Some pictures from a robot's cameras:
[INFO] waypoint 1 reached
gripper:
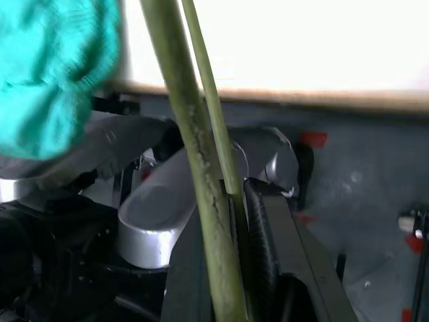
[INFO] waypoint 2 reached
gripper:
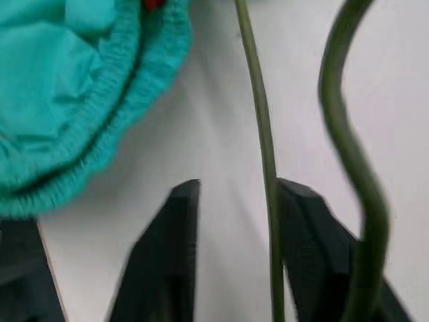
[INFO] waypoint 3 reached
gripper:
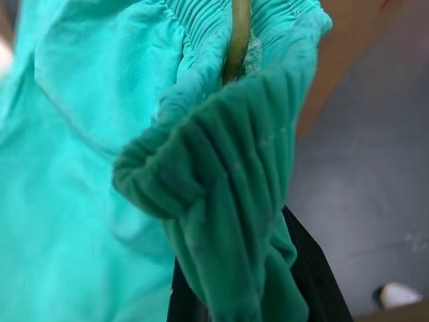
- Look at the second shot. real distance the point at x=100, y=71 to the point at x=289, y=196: 8.7 centimetres
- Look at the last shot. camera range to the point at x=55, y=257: 14.5 centimetres
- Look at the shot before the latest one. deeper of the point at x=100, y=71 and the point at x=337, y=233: The point at x=100, y=71
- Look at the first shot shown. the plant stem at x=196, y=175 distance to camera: 6.8 centimetres
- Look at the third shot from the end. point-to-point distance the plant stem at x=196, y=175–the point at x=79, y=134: 15.7 centimetres
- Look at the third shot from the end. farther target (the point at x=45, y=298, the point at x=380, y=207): The point at x=380, y=207
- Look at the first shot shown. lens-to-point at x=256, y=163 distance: 40.5 centimetres
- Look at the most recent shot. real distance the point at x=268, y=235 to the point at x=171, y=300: 2.5 centimetres
